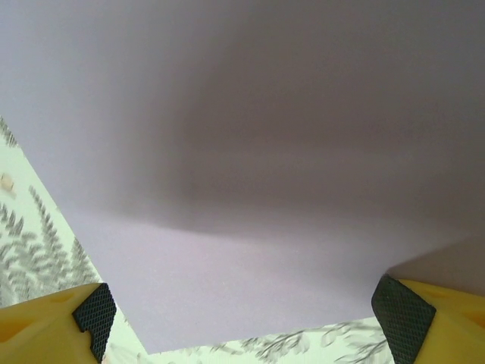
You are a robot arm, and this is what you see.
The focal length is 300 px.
aim check on the sheet near (x=250, y=174), tolerance 2 cm
A) No
B) Yes
A) No
how far forward must the claw go to be level with the sheet near (x=250, y=174)
1.8 cm.
